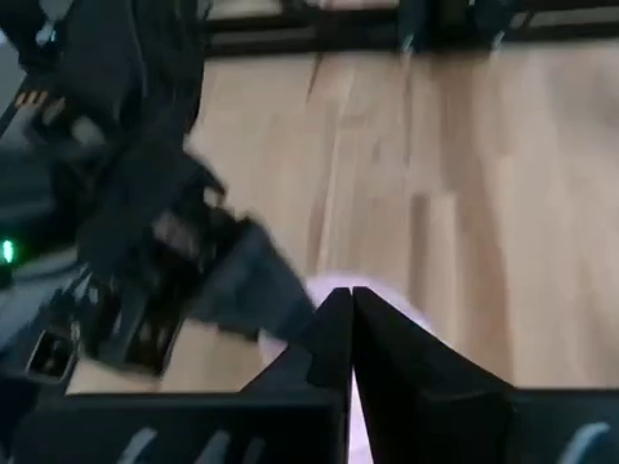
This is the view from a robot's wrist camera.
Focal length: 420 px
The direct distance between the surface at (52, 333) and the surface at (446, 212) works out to 0.394 meters.
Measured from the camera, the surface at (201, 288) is 0.212 meters away.
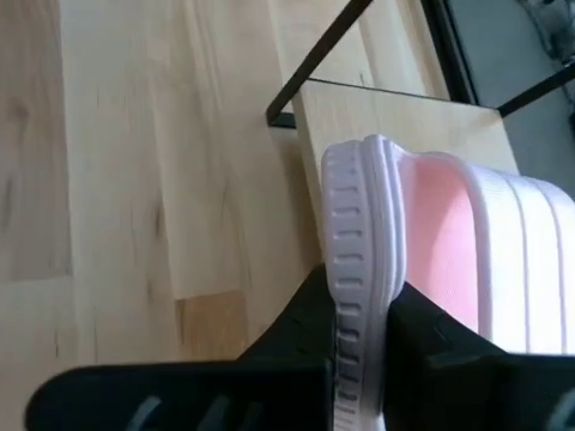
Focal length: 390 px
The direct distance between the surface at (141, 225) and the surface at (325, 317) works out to 0.163 meters.
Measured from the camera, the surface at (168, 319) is 0.204 meters away.
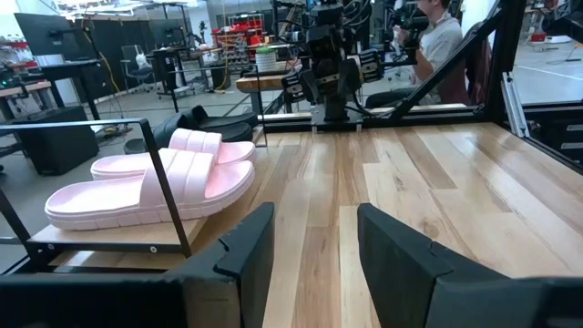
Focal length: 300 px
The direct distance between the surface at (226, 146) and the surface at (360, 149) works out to 0.282 meters.
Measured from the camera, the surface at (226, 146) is 0.500 meters away.
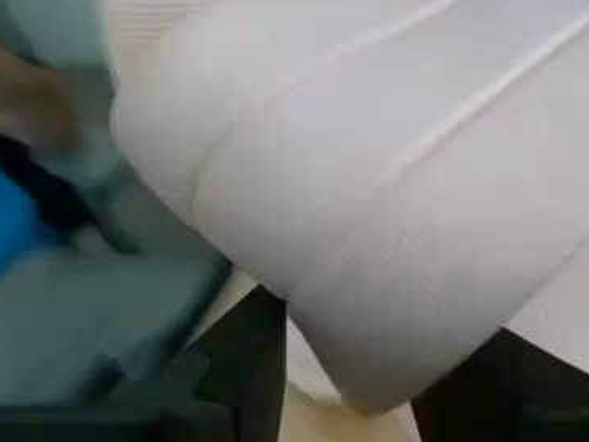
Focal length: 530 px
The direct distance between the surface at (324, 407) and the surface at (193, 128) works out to 0.234 meters.
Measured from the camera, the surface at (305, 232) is 0.086 meters away.
